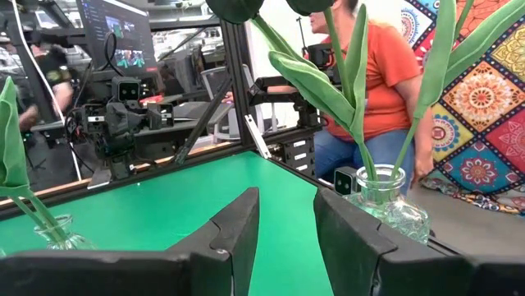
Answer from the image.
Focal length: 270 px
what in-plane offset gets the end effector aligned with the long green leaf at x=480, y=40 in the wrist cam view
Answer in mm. Approximately 145 millimeters to the right and 65 millimeters up.
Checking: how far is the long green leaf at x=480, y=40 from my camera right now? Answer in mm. That's 190 millimeters.
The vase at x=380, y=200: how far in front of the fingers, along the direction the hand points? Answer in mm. The vase at x=380, y=200: 140 millimeters.
